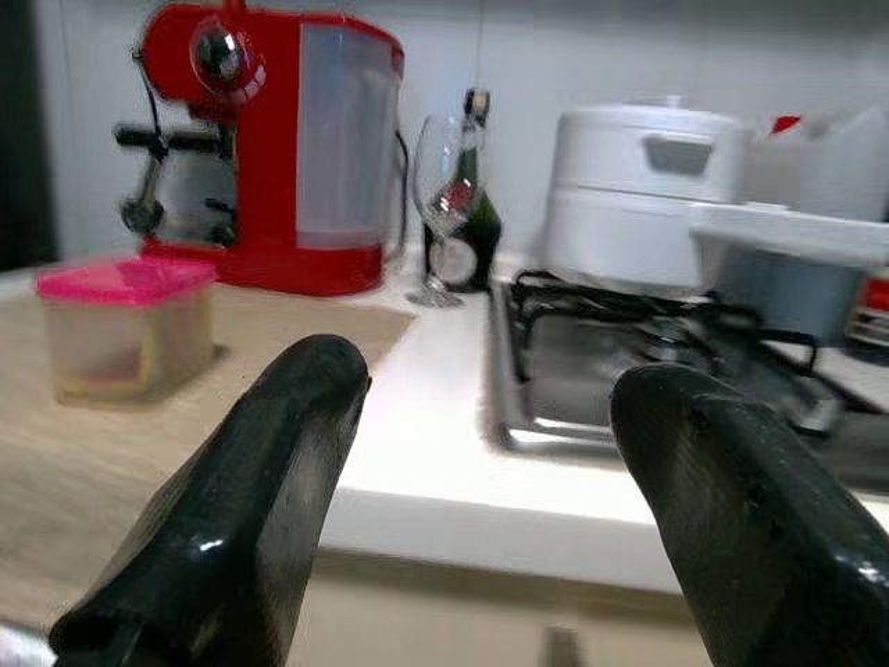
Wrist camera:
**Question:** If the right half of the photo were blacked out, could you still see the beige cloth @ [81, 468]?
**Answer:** Yes.

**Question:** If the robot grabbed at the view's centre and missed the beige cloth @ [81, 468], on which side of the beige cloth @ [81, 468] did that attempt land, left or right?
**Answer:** Right.

